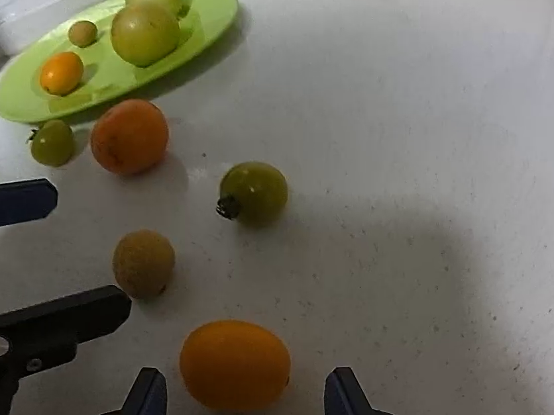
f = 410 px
**From the camera's view, which of right or left makes the statement 'the yellow-green fruit at (145, 258) lies to the ___ of the small oval orange fruit at (233, 363)' untrue?
a. left
b. right**
b

**Moving a pointer leftward across the image, is the yellow-green fruit at (145, 258) reached after the small oval orange fruit at (233, 363)?
a. yes
b. no**
a

**After flipping this image so top swaps with bottom, is the larger green fruit at (145, 31) on the left or right?
a. right
b. left**
b

**If the larger green fruit at (145, 31) were picked up and set down right beside the small oval orange fruit at (233, 363), would it have moved mostly away from the camera or toward the camera?
a. toward the camera
b. away from the camera**
a

**If you set aside whichever of the larger green fruit at (145, 31) and the yellow-green fruit at (145, 258) is farther from the camera, is the yellow-green fruit at (145, 258) what remains?
a. yes
b. no**
a

**If you counted objects on each side of the photo's vertical midline, which side's count, left or right, would include the larger green fruit at (145, 31)?
a. left
b. right**
a

